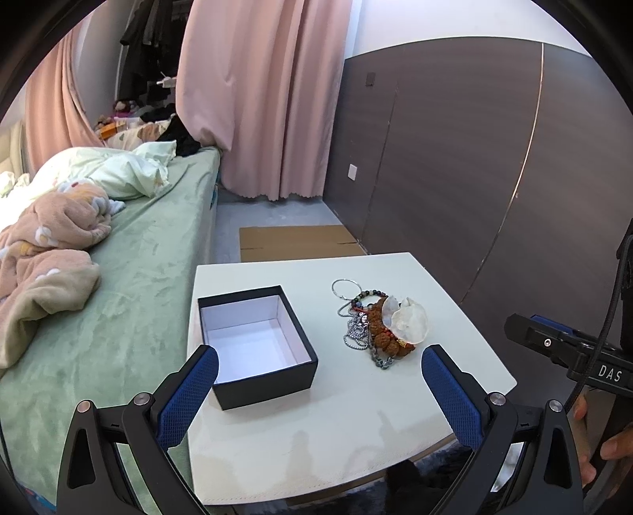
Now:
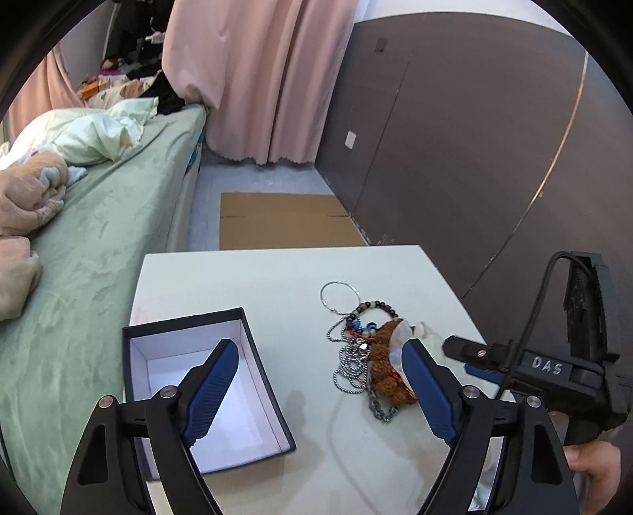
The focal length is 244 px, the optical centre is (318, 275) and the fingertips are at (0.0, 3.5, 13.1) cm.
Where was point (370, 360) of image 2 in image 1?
[369, 325]
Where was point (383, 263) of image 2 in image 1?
[378, 265]
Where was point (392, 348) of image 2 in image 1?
[384, 314]
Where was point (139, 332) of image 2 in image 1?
[208, 302]
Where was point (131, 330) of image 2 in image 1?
[202, 301]
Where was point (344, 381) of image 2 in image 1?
[352, 341]
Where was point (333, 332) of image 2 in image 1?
[342, 310]
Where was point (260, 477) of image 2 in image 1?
[293, 404]
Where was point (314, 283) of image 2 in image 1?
[326, 281]
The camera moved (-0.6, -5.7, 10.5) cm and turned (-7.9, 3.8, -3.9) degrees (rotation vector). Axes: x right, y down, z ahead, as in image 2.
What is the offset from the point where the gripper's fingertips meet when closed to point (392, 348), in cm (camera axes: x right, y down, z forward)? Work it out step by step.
Match in image 1: (384, 314)
Lens distortion: small
Without the rotation = (384, 314) rotated by (7.9, -3.8, 3.9) degrees = (365, 283)
Parallax in y = 283 - 348 = -65 px
Pixels from centre = 283 - 275 = 8 px
Depth = (focal length * move down - pixels from centre * move ahead) / parallax = (244 * (-5.7) - 8 * 10.5) / (-65) = (-1390.8 - 84) / (-65) = -1474.8 / (-65) = 22.7 cm
Right of the camera: about 7.3 cm
Down from the camera: about 7.2 cm
From the fingertips = (right, down, depth) - fingertips = (7.3, 7.2, 22.7) - (0.0, 3.5, 13.1) = (7.3, 3.7, 9.6) cm
Is that point where the fingertips would close? no
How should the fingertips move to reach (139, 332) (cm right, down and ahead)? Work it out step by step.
Match in image 1: (208, 302)
Lens distortion: too large to triangulate
Estimated depth: about 14.6 cm
Right of the camera: about -13.6 cm
Down from the camera: about 4.3 cm
From the fingertips = (right, down, depth) - fingertips = (-13.6, 4.3, 14.6) - (0.0, 3.5, 13.1) = (-13.6, 0.8, 1.5) cm
Is that point where the fingertips would close? no
